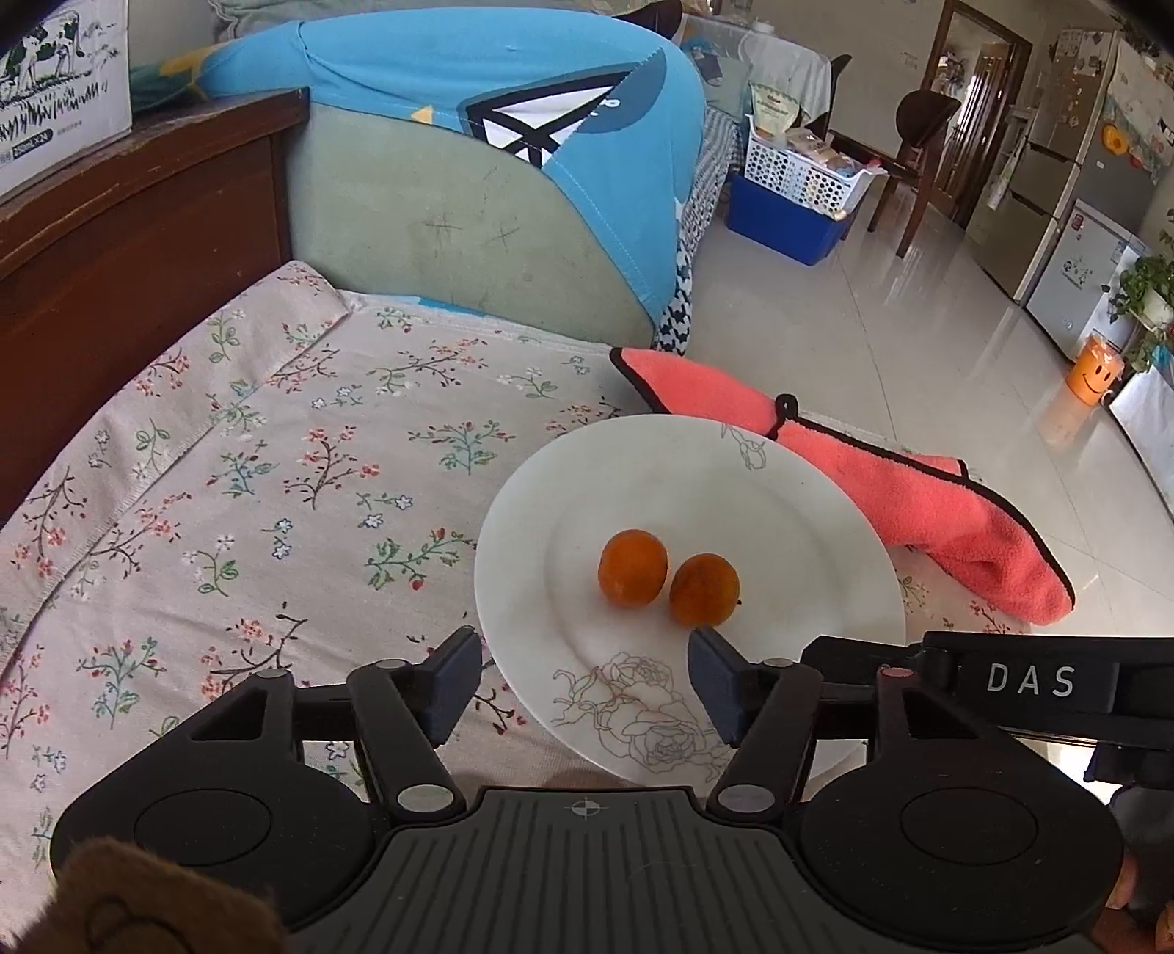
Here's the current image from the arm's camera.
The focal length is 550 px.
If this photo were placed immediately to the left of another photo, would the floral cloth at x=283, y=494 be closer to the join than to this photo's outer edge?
No.
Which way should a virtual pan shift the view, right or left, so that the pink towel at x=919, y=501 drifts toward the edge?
Left.
